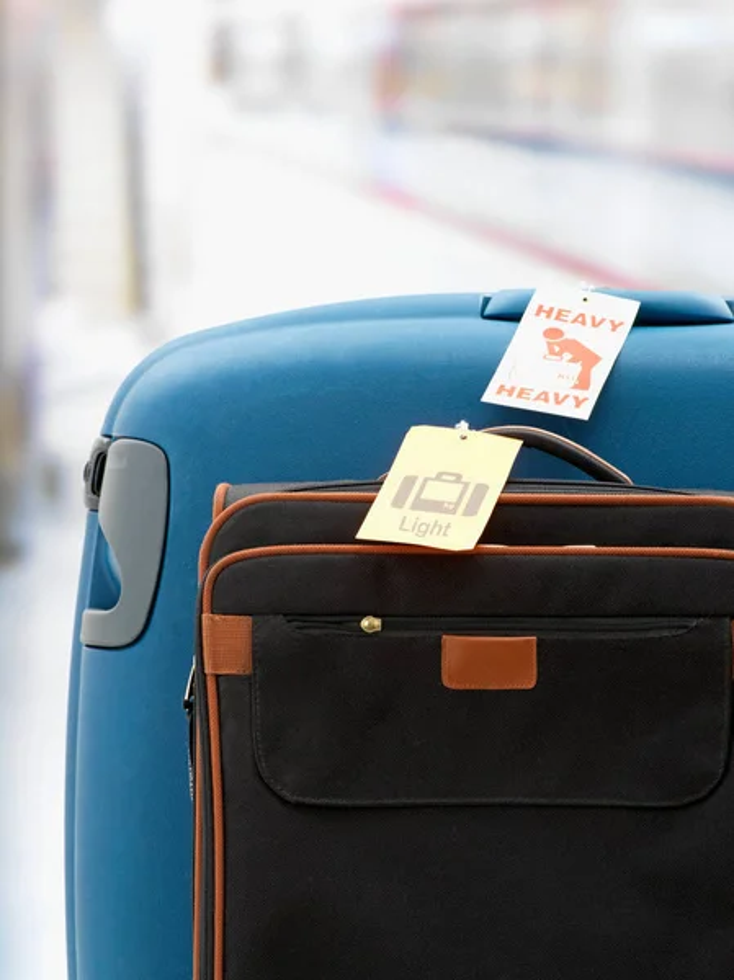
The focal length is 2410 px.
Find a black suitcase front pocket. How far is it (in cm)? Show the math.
Pixel: (492, 739)
Edge pixels: (254, 712), (728, 712)
Size in the image = 728 - 254 = 474 px
Real size ≈ 27.2 cm
Distance = focal length × real size / size in the image = 2410 × 27.2 / 474 = 138.3 cm
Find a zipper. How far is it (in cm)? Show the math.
Pixel: (497, 624)
Edge pixels: (285, 618), (693, 624)
Size in the image = √((693 - 285)² + (624 - 618)²) = 408 px
Real size ≈ 23.4 cm
Distance = focal length × real size / size in the image = 2410 × 23.4 / 408 = 138.2 cm
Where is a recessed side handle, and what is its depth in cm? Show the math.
Pixel: (131, 539)
Edge pixels: (118, 645), (141, 441)
Size in the image = √((141 - 118)² + (645 - 441)²) = 205 px
Real size ≈ 13.0 cm
Distance = focal length × real size / size in the image = 2410 × 13.0 / 205 = 152.8 cm
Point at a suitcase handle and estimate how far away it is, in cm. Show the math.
Pixel: (563, 451)
Edge pixels: (483, 430), (631, 481)
Size in the image = √((631 - 483)² + (481 - 430)²) = 157 px
Real size ≈ 9.4 cm
Distance = focal length × real size / size in the image = 2410 × 9.4 / 157 = 144.3 cm
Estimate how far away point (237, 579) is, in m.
1.385
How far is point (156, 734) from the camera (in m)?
1.534
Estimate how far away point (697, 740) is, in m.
1.385
